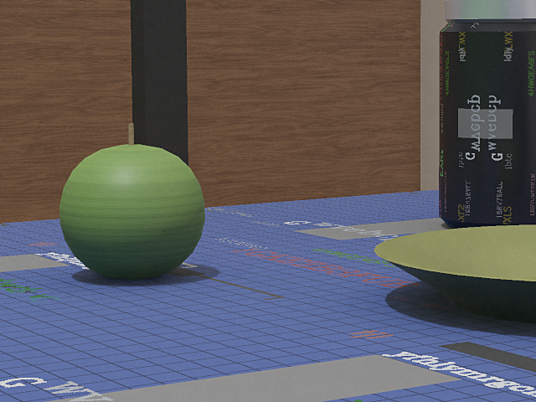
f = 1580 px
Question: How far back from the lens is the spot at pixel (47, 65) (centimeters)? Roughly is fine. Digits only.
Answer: 426

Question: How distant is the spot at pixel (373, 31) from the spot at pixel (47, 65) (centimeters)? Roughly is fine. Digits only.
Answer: 120

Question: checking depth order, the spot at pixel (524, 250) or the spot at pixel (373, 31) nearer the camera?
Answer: spot at pixel (524, 250)

